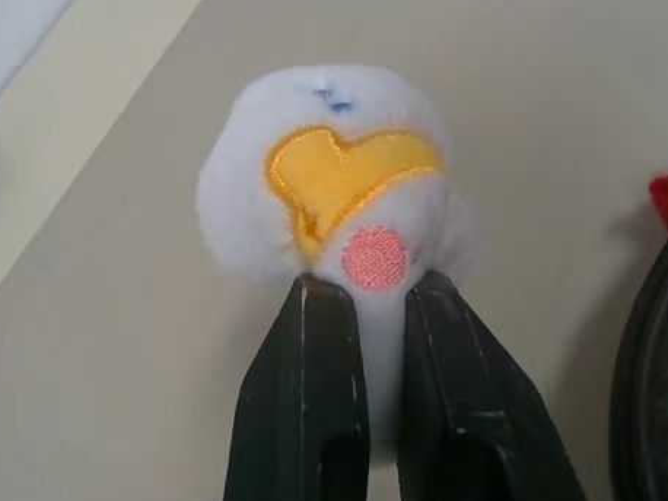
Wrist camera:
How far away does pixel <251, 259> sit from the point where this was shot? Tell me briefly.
The depth of pixel <251, 259> is 101 millimeters.
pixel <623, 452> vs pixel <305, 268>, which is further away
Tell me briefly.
Between pixel <623, 452> and pixel <305, 268>, the greater distance from the camera belongs to pixel <623, 452>.
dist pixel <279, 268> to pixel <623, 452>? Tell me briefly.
The straight-line distance between pixel <279, 268> and pixel <623, 452> is 75 millimeters.
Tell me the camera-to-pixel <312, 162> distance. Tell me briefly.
The distance from the camera to pixel <312, 162> is 95 millimeters.
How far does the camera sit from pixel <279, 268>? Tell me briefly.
Pixel <279, 268> lies at roughly 97 millimeters from the camera.
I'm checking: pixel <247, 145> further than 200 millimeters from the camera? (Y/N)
N
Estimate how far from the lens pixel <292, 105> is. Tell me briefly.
The camera sees pixel <292, 105> at a depth of 100 millimeters.
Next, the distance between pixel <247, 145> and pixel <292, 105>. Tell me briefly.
Pixel <292, 105> lies at a distance from pixel <247, 145> of about 11 millimeters.
